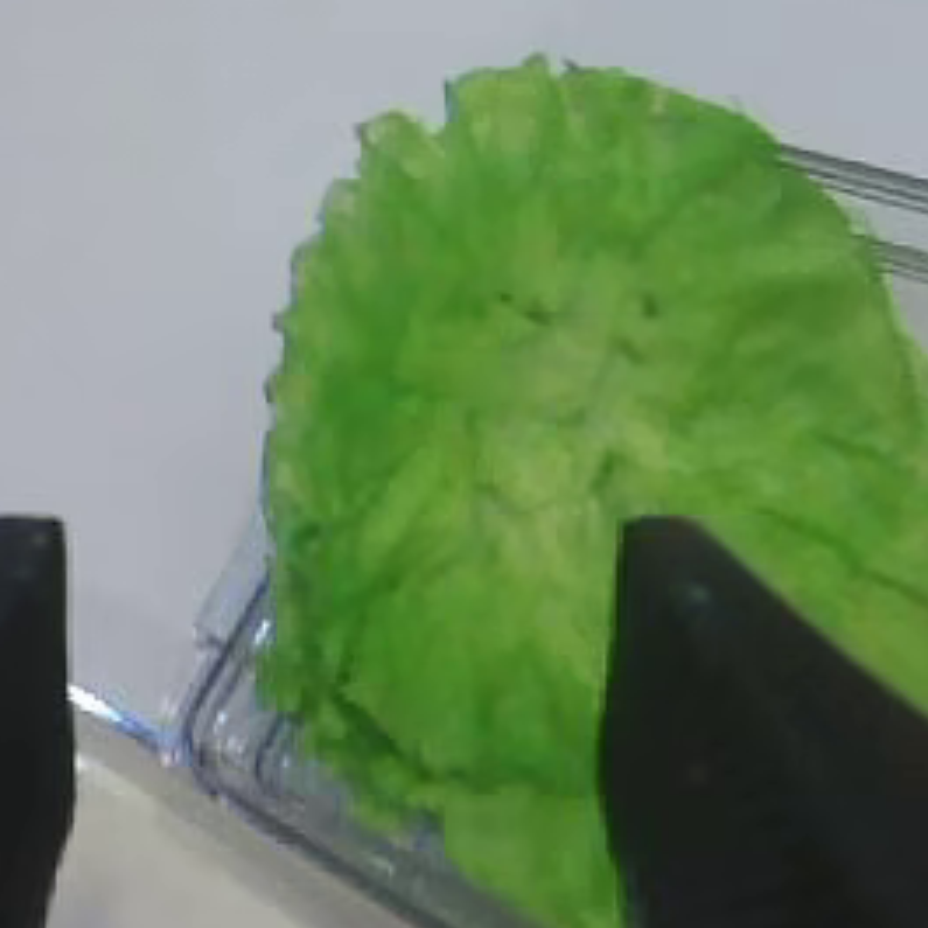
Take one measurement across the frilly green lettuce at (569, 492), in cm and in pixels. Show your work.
Real span ≈ 12.0 cm
Edges: (261, 699), (883, 282)
Span in the image = √((883 − 261)² + (699 − 282)²) = 749 px
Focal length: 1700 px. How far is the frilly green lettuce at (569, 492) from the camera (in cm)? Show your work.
Distance = focal length × real span ÷ span in the image = 1700 × 12.0 ÷ 749 = 27.2 cm
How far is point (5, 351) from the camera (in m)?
0.429
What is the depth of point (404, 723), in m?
0.271
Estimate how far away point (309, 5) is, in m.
0.447
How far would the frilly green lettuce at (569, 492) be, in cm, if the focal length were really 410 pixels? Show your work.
Distance = focal length × real span ÷ span in the image = 410 × 12.0 ÷ 749 = 6.6 cm
